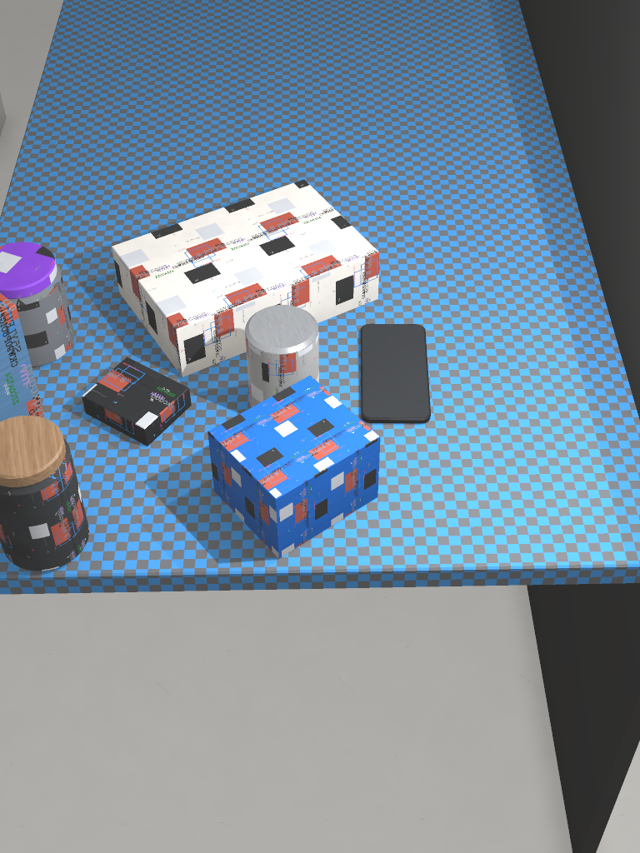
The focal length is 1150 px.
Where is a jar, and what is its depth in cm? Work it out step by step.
Pixel: (37, 300)
Opposite edges: (22, 242), (48, 363)
Apparent size = √((48 - 22)² + (363 - 242)²) = 124 px
Real size ≈ 13.3 cm
Distance from the camera = focal length × real size / apparent size = 1150 × 13.3 / 124 = 123.3 cm
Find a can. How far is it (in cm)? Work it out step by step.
Pixel: (280, 350)
Opposite edges: (279, 305), (285, 388)
Apparent size = √((285 - 279)² + (388 - 305)²) = 83 px
Real size ≈ 8.7 cm
Distance from the camera = focal length × real size / apparent size = 1150 × 8.7 / 83 = 120.5 cm
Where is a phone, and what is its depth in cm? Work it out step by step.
Pixel: (394, 374)
Opposite edges: (361, 374), (427, 374)
Apparent size = 427 - 361 = 66 px
Real size ≈ 7.3 cm
Distance from the camera = focal length × real size / apparent size = 1150 × 7.3 / 66 = 127.2 cm
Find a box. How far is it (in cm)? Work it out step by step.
Pixel: (294, 465)
Opposite edges: (228, 504), (362, 420)
Apparent size = √((362 - 228)² + (504 - 420)²) = 158 px
Real size ≈ 15.7 cm
Distance from the camera = focal length × real size / apparent size = 1150 × 15.7 / 158 = 114.3 cm
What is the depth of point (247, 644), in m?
1.813
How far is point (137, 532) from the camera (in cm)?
111.9
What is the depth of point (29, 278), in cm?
121.0
